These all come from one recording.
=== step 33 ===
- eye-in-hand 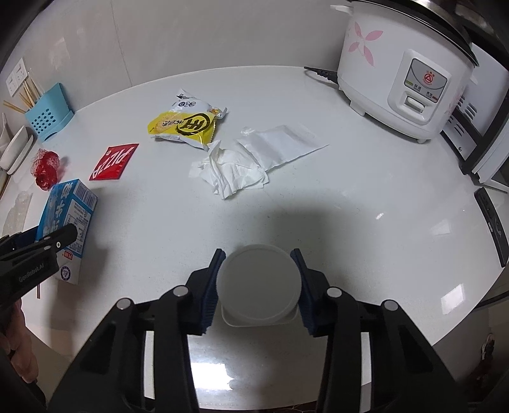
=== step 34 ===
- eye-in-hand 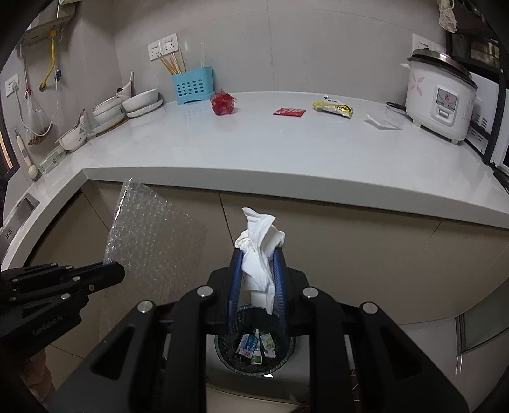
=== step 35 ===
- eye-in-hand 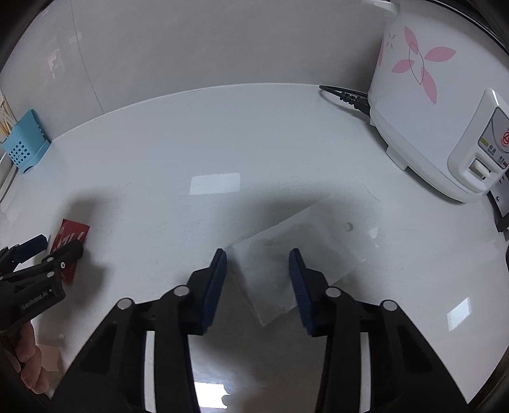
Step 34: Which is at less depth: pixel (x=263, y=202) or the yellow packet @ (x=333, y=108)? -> Closer: pixel (x=263, y=202)
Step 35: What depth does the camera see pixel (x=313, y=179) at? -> Somewhere near 169 millimeters.
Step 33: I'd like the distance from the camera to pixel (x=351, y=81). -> Close to 235 millimeters.
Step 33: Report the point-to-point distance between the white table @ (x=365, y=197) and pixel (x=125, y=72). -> About 548 millimeters.
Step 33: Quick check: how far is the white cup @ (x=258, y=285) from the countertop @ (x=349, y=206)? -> Approximately 138 millimeters.
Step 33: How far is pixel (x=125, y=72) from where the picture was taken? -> The camera is 302 millimeters from pixel (x=125, y=72).
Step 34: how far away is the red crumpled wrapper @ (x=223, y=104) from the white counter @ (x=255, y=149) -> I get 227 millimeters.
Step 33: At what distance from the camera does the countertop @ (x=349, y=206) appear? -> Roughly 176 millimeters.
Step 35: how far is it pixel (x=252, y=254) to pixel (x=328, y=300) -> Around 69 millimeters.
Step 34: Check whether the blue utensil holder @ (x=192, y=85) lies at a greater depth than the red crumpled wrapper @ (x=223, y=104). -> yes
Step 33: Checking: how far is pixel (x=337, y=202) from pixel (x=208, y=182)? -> Around 121 millimeters.
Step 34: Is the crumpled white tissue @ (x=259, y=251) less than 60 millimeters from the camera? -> no
